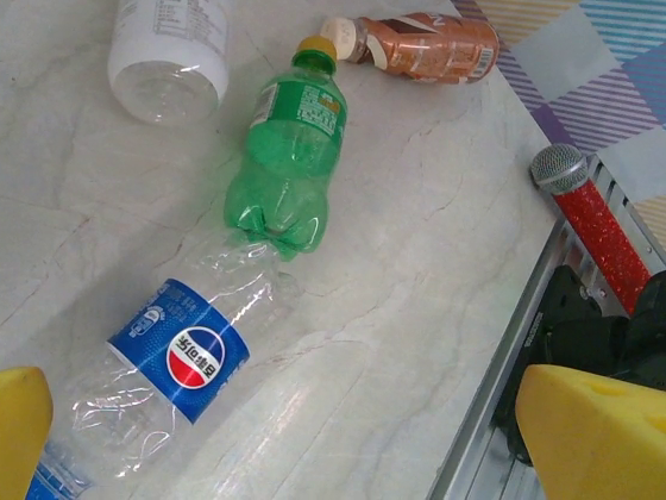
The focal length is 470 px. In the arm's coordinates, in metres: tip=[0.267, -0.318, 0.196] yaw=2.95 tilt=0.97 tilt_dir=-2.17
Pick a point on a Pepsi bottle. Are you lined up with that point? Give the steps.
Pepsi bottle: pixel (174, 357)
Going straight down, the gripper lands at: (126, 404)
Error right in the image ≈ 0.016 m
Error up in the image ≈ 0.019 m
Image right, in the arm's axes = (cos(yaw), sin(yaw)) = (cos(2.95), sin(2.95)) = (-0.982, 0.190)
Image up, in the arm's axes = (-sin(yaw), cos(yaw)) = (-0.190, -0.982)
Move = error right × image right + error up × image up = 0.016 × (-0.982, 0.190) + 0.019 × (-0.190, -0.982) = (-0.019, -0.016) m
Target = tip + move = (0.267, -0.318) + (-0.019, -0.016) = (0.248, -0.334) m
Distance to move = √((-0.019)² + (-0.016)²) = 0.025 m
Lined up (within 0.02 m)? 0.025 ≥ 0.02, so no
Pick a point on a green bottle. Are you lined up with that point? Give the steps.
Green bottle: pixel (287, 155)
Going straight down, the gripper lands at: (126, 404)
Error right in the image ≈ 0.072 m
Error up in the image ≈ 0.134 m
Image right, in the arm's axes = (cos(yaw), sin(yaw)) = (cos(2.95), sin(2.95)) = (-0.982, 0.190)
Image up, in the arm's axes = (-sin(yaw), cos(yaw)) = (-0.190, -0.982)
Move = error right × image right + error up × image up = 0.072 × (-0.982, 0.190) + 0.134 × (-0.190, -0.982) = (-0.096, -0.118) m
Target = tip + move = (0.267, -0.318) + (-0.096, -0.118) = (0.171, -0.436) m
Distance to move = √((-0.096)² + (-0.118)²) = 0.152 m
Lined up (within 0.02 m)? 0.152 ≥ 0.02, so no
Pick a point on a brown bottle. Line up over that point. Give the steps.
Brown bottle: pixel (418, 45)
Going straight down, the gripper lands at: (126, 404)
Error right in the image ≈ 0.200 m
Error up in the image ≈ 0.277 m
Image right, in the arm's axes = (cos(yaw), sin(yaw)) = (cos(2.95), sin(2.95)) = (-0.982, 0.190)
Image up, in the arm's axes = (-sin(yaw), cos(yaw)) = (-0.190, -0.982)
Move = error right × image right + error up × image up = 0.200 × (-0.982, 0.190) + 0.277 × (-0.190, -0.982) = (-0.249, -0.234) m
Target = tip + move = (0.267, -0.318) + (-0.249, -0.234) = (0.018, -0.552) m
Distance to move = √((-0.249)² + (-0.234)²) = 0.342 m
Lined up to begin with (within 0.02 m)? 0.342 ≥ 0.02, so no
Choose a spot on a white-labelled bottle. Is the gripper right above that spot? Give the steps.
White-labelled bottle: pixel (174, 12)
Going straight down, the gripper lands at: (126, 404)
Error right in the image ≈ -0.007 m, after correcting for the viewing angle (in raw pixels, the point is right of the landing spot)
Error up in the image ≈ 0.187 m
Image right, in the arm's axes = (cos(yaw), sin(yaw)) = (cos(2.95), sin(2.95)) = (-0.982, 0.190)
Image up, in the arm's axes = (-sin(yaw), cos(yaw)) = (-0.190, -0.982)
Move = error right × image right + error up × image up = -0.007 × (-0.982, 0.190) + 0.187 × (-0.190, -0.982) = (-0.029, -0.185) m
Target = tip + move = (0.267, -0.318) + (-0.029, -0.185) = (0.238, -0.503) m
Distance to move = √((-0.029)² + (-0.185)²) = 0.187 m
Lined up (within 0.02 m)? 0.187 ≥ 0.02, so no
